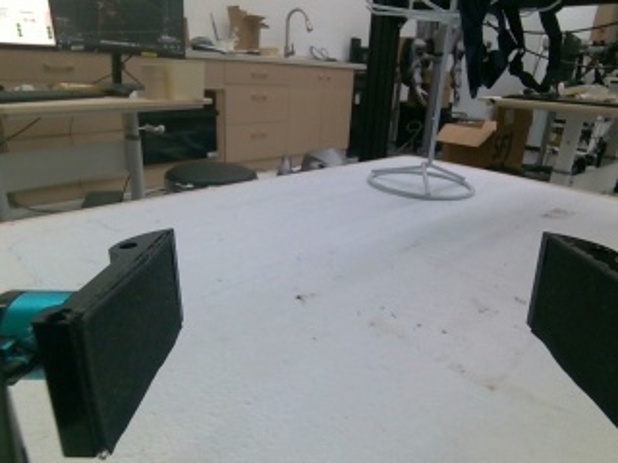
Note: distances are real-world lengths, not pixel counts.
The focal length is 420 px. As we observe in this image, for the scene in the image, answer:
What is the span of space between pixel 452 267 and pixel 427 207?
155mm

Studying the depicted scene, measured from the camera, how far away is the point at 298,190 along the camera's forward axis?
50.1 cm

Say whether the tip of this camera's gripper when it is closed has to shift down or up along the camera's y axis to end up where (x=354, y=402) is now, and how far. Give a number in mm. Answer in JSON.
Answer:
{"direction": "down", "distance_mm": 68}

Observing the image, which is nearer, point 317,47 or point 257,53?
point 257,53

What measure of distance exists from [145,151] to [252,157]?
78.9 cm

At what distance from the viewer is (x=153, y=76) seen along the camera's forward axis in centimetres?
157.6

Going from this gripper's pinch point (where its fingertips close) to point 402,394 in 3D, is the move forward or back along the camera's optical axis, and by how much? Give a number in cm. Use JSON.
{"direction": "forward", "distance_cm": 7.6}

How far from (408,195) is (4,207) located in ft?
5.442

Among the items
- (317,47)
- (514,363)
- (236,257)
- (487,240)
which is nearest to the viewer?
(514,363)

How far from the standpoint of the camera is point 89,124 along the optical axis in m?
2.232

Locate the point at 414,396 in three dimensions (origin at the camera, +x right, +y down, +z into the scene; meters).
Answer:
(0.048, 0.075, 0.189)

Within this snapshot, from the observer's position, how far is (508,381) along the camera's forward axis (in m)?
0.201

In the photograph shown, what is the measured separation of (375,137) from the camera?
5.395ft

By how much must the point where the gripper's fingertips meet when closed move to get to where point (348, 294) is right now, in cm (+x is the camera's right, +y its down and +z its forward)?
(1.5, 3.3, 16.0)

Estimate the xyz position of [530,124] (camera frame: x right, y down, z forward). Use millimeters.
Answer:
(1219, -592, 2287)

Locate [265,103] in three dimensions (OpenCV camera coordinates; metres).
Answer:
(-0.320, -0.947, 3.091)

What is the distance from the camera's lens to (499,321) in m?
0.250

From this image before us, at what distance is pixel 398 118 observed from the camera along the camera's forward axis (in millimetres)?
3546

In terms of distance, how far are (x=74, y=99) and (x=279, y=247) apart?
141.3cm

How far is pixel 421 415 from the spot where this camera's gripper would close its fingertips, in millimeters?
103

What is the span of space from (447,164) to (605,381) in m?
0.672

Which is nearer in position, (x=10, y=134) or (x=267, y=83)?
(x=10, y=134)

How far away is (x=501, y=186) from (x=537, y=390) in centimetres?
42.6

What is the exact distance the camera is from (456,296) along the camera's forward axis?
276 millimetres

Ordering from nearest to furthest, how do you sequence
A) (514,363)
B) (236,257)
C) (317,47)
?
(514,363) < (236,257) < (317,47)

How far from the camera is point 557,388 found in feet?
0.645

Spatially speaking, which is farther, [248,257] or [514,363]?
[248,257]
